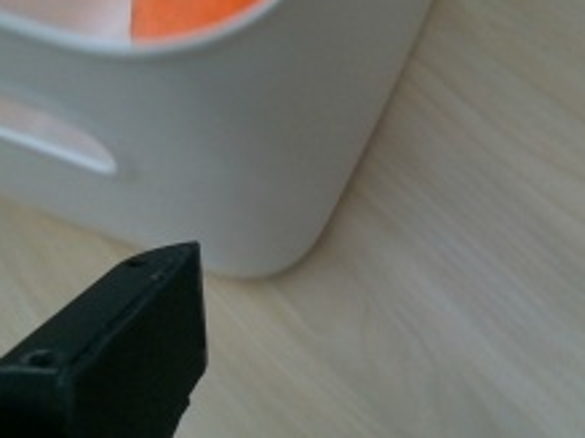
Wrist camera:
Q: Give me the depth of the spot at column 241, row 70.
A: 14.0 centimetres
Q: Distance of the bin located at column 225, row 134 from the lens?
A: 15.9 centimetres
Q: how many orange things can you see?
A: Just one
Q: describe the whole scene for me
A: A pale grey or white plastic bin with rounded corners and a slot-like handle opening sits on a light wood-grain surface. Something orange is partly visible inside it at the top of the frame. A black part, probably the gripper's finger, pokes in at the lower left, and the image is a bit blurry.
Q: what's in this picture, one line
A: A blurry close-up of a pale plastic container with something orange inside, on a light wood surface, with a black gripper part at the lower left.
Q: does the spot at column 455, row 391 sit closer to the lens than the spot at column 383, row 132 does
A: yes
